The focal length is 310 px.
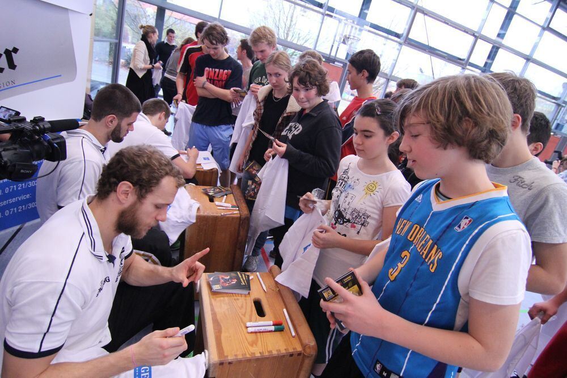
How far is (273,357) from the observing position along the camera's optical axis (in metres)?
1.32

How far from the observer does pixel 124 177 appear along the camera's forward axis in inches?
48.2

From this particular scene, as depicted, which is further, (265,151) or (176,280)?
(265,151)

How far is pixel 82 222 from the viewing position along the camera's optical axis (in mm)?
1137

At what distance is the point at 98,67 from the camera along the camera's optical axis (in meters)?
5.39

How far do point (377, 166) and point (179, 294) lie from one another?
1.31 metres

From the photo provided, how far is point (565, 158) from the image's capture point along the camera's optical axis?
4.85 m

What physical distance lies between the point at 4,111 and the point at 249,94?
6.02 feet

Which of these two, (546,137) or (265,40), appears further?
(265,40)

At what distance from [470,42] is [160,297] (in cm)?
969

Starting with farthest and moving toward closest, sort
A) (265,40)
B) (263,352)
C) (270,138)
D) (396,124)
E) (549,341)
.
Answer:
(265,40)
(270,138)
(549,341)
(263,352)
(396,124)

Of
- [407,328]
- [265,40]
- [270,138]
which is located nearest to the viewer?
[407,328]

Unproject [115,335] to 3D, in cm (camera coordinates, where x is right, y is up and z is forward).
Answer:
(-86, -75, 159)

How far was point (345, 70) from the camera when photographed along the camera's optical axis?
7762 millimetres

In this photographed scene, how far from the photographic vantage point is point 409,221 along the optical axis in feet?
3.32

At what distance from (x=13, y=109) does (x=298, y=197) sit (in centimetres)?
169

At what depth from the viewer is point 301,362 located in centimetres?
138

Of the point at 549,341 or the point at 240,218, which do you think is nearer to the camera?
the point at 549,341

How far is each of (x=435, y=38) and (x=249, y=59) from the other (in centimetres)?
627

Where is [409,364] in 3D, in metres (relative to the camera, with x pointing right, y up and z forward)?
(0.37, -0.52, 0.92)

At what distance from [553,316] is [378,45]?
7361 millimetres

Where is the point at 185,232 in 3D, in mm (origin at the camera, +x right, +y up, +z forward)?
(-731, -324, 2332)

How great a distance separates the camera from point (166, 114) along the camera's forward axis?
2805 millimetres
